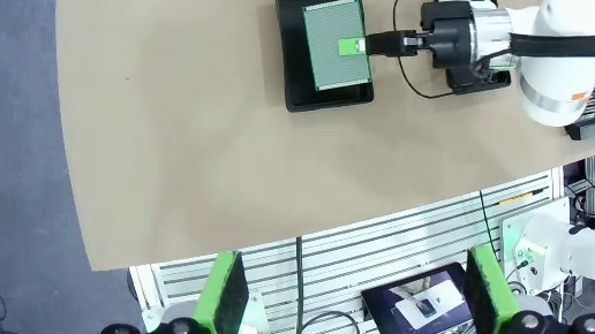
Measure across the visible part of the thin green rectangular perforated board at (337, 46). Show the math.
Real size ≈ 11.8 cm
Edges: (330, 2), (344, 85)
Apparent size = √((344 − 330)² + (85 − 2)²) = 84 px
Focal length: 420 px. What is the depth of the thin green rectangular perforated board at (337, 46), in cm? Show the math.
Depth = focal length × real size / apparent size = 420 × 11.8 / 84 = 59.0 cm
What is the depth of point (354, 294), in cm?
82.2
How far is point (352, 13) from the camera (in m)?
0.554
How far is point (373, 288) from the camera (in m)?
0.833
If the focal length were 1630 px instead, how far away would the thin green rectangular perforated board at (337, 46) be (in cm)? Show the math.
Depth = focal length × real size / apparent size = 1630 × 11.8 / 84 = 229.0 cm
